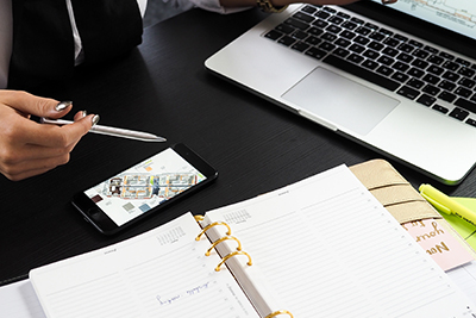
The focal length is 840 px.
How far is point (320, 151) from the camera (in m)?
0.82
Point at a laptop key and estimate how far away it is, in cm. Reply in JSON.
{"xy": [362, 73], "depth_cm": 89.8}
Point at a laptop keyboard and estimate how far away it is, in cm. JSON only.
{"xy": [396, 62], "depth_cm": 90.6}
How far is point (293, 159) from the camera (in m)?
0.82
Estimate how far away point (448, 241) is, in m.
0.71
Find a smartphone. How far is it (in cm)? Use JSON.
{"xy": [144, 188], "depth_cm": 78.8}
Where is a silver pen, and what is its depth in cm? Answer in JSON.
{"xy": [110, 131], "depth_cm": 80.2}
